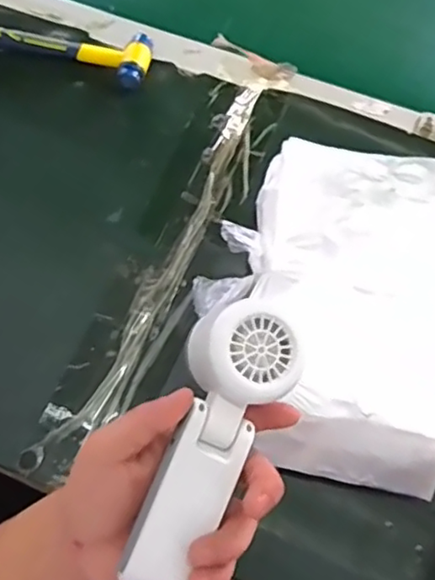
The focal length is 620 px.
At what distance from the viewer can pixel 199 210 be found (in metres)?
0.538

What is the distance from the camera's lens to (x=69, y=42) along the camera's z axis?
0.602 meters

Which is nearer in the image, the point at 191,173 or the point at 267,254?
the point at 267,254

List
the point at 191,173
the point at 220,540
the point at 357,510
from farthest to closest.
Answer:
the point at 191,173, the point at 357,510, the point at 220,540

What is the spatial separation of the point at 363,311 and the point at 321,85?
0.872 feet

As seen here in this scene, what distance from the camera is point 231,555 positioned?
334 mm

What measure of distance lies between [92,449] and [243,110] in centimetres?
36.5

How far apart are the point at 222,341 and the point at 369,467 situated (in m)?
0.168

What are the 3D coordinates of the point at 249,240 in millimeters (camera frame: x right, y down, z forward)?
(24, -38, 469)

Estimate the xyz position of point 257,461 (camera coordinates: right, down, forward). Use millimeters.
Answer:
(22, 95, 348)

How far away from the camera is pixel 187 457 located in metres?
0.337

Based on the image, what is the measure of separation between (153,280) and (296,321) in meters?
0.132

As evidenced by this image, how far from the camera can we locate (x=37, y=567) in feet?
1.120

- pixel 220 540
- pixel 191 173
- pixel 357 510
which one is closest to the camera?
pixel 220 540

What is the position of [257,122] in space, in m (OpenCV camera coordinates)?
(0.037, -0.155, 0.573)

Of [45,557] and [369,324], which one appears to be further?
[369,324]

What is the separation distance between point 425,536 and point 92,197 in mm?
379

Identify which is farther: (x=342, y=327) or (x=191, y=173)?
(x=191, y=173)

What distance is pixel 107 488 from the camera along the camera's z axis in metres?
0.336

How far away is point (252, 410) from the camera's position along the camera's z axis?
35.7cm

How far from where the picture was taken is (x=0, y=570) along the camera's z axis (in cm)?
34.0

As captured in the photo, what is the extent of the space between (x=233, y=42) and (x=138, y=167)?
0.612ft

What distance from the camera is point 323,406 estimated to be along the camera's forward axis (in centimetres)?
42.9
